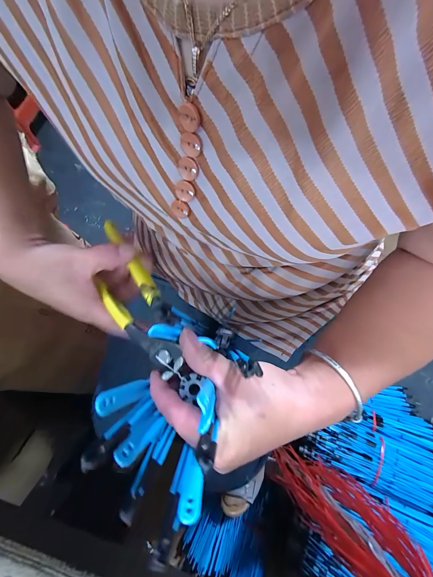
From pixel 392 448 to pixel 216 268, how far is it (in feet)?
2.338

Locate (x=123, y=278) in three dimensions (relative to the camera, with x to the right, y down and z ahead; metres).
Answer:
(-0.094, -0.010, 0.264)

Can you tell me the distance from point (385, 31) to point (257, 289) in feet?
0.610

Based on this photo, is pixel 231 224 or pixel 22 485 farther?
pixel 22 485

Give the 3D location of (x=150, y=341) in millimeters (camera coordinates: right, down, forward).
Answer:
(-51, 41, 200)

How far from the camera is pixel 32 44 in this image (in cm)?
14.0

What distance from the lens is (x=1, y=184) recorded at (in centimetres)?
23.0

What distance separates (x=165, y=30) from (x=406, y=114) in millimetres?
106

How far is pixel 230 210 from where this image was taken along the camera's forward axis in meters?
0.151

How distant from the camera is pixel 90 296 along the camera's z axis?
22.3cm

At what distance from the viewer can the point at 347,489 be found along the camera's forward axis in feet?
1.529

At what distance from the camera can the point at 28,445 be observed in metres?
0.619

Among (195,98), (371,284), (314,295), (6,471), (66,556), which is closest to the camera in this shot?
(195,98)

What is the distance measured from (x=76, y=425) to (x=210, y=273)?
2.936 feet

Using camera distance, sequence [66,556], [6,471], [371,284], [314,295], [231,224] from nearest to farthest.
1. [231,224]
2. [371,284]
3. [314,295]
4. [6,471]
5. [66,556]

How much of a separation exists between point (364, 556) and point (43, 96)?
1.732 ft

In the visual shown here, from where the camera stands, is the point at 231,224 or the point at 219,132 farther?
the point at 231,224

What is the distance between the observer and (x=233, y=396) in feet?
0.561

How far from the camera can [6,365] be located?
0.404 m

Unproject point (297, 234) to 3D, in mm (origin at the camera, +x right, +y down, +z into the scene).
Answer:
(46, -31, 146)

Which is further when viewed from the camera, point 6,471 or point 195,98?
point 6,471

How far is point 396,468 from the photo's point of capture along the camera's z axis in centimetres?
61.7
